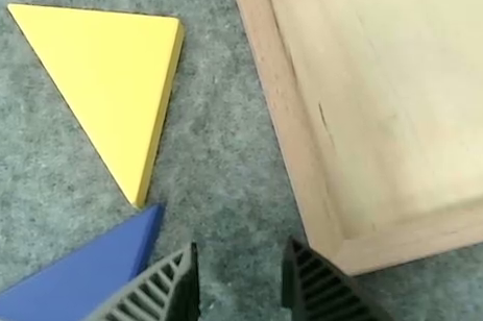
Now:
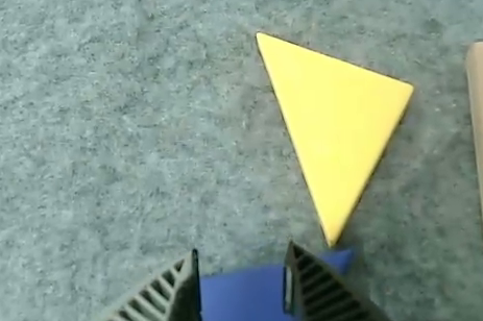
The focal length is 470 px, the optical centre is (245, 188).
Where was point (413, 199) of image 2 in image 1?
[209, 134]
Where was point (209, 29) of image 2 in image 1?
out of view
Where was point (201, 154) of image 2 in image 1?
out of view
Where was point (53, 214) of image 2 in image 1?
out of view
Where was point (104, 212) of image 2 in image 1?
out of view
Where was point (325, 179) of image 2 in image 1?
[114, 142]
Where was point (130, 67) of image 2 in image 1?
out of view
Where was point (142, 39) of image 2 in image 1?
out of view
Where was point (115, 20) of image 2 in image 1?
out of view
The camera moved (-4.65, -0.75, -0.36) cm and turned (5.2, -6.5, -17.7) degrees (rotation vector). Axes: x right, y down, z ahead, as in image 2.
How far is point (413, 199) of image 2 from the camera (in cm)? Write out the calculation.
Match in image 1: (209, 134)
Lens distortion: small
With the camera's turn undone = (209, 134) rotated by (-5.2, 6.5, 17.7) degrees = (273, 176)
Shift in x = 273 - 413 = -140 px
Pixels from centre = 273 - 245 = 28 px
Depth = (focal length × move right - pixels from centre × move ahead) / shift = (470 × (-4.65) - 28 × (-0.36)) / (-140) = (-2185.5 - (-10.08)) / (-140) = -2175.42 / (-140) = 15.5 cm
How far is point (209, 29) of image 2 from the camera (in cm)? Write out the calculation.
Match in image 1: out of view, so can't triangulate
Depth by eye ≈ 19.0 cm
